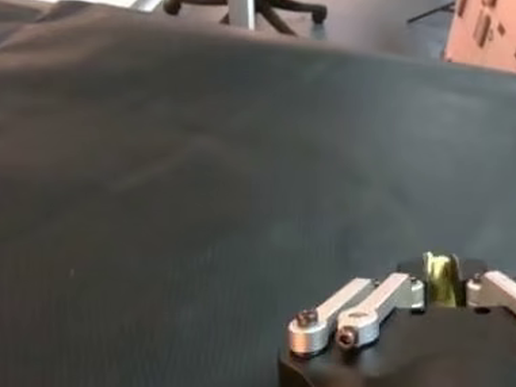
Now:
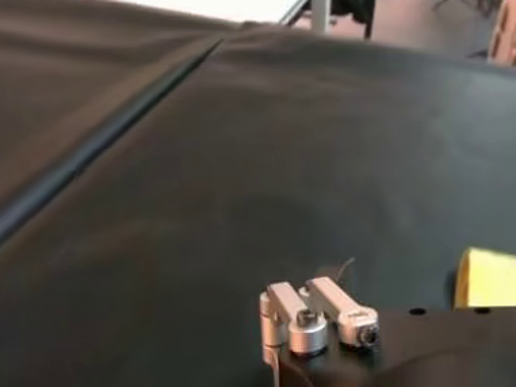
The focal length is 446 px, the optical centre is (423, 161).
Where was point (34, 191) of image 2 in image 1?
out of view
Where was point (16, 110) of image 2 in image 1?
out of view
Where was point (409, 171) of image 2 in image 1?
hidden
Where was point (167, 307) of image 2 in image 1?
out of view
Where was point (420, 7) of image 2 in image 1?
out of view
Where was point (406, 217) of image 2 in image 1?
out of view
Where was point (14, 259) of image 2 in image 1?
out of view
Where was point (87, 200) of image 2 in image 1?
out of view
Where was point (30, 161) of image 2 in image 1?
out of view
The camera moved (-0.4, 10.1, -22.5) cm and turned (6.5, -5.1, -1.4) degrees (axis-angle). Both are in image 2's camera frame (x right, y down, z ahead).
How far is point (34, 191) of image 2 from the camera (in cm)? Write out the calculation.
Match in image 1: out of view, so can't triangulate
Depth: about 30.7 cm
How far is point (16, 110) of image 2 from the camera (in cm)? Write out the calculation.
Match in image 1: out of view, so can't triangulate
Depth: about 37.2 cm
